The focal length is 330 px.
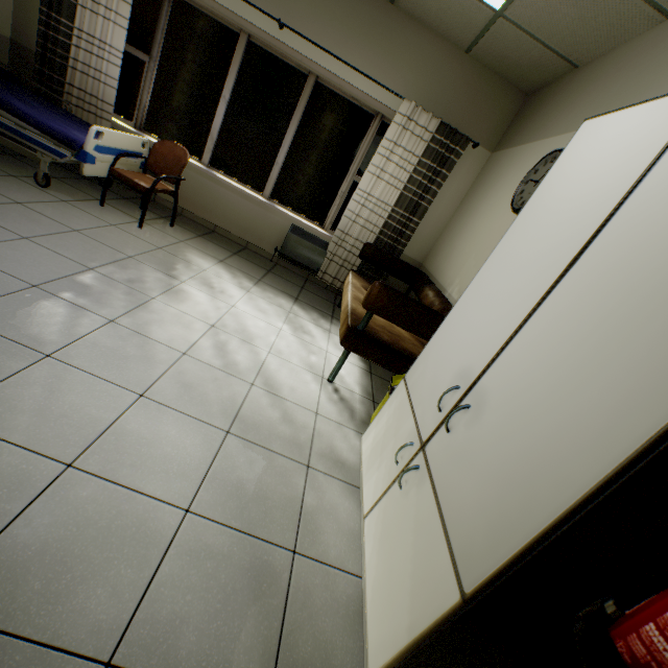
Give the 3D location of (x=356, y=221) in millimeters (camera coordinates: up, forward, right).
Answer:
(1543, 4594, 309)

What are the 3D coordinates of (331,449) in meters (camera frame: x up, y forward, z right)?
(-0.75, 2.16, -0.02)

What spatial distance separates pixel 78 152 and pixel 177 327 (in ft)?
7.26

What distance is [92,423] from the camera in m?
1.54

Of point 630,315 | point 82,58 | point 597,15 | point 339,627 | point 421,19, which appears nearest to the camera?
point 630,315

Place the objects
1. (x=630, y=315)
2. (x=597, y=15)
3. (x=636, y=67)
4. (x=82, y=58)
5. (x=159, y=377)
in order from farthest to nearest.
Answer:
(x=82, y=58)
(x=597, y=15)
(x=636, y=67)
(x=159, y=377)
(x=630, y=315)

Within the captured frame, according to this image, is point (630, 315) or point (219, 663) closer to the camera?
point (630, 315)

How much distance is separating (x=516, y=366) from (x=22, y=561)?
5.65 ft

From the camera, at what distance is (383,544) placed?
1402 mm

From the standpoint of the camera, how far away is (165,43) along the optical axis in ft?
13.7

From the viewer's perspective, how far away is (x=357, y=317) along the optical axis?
2.85m

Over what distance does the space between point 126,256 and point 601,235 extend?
3.38m

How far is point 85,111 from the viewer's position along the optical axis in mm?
4195

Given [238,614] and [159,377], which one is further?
[159,377]

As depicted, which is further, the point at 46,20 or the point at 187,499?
the point at 46,20

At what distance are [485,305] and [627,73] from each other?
237 centimetres

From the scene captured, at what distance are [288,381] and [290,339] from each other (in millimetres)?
675

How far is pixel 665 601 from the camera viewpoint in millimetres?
466

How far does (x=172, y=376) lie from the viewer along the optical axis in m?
2.04

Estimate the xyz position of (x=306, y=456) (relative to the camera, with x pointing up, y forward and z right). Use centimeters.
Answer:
(-73, 200, -17)

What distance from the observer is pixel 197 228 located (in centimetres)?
465

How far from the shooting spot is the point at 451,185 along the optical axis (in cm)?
447

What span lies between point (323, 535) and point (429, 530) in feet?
2.14
